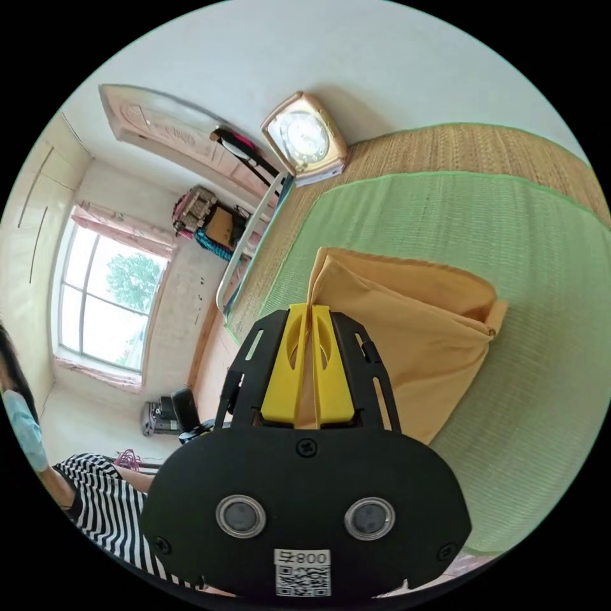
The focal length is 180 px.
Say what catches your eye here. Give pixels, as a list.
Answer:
- clock (305, 140)

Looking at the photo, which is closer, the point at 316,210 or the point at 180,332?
the point at 316,210

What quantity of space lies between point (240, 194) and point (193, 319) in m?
2.142

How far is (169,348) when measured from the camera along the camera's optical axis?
2508 millimetres

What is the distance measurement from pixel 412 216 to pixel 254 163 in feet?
3.321

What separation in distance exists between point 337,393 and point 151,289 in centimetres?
318.5

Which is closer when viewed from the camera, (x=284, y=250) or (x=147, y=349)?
(x=284, y=250)

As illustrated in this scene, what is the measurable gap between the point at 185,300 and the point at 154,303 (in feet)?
1.724

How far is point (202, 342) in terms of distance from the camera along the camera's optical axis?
9.296 feet

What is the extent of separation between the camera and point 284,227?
741 mm

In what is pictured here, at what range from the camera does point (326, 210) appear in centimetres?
56.7

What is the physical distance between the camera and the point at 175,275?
7.418 ft

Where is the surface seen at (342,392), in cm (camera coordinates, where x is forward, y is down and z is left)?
(6.7, 3.3, -1.5)

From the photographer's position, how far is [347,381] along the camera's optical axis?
2.83 inches

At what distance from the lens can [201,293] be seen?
2629mm

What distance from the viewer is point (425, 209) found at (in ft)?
1.028

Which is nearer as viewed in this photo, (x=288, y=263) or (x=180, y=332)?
(x=288, y=263)

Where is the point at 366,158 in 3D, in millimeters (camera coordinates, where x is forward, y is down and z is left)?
(492, -562, -219)
